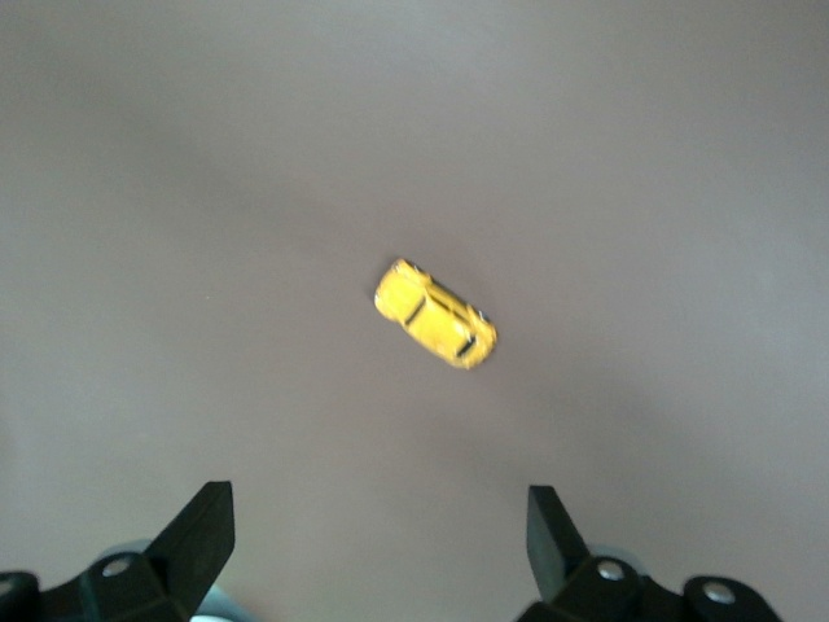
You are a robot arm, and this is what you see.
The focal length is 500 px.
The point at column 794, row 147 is 0 millimetres above the tabletop.
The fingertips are 267 millimetres off the tabletop.
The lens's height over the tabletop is 404 millimetres.
